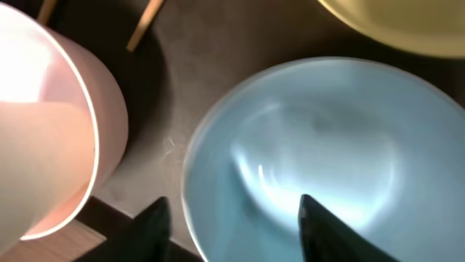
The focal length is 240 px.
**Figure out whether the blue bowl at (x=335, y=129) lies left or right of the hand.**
The answer is right.

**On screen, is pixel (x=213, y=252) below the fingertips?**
Yes.

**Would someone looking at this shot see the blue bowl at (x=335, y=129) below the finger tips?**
No.

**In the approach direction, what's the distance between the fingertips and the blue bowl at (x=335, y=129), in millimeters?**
About 47 mm.

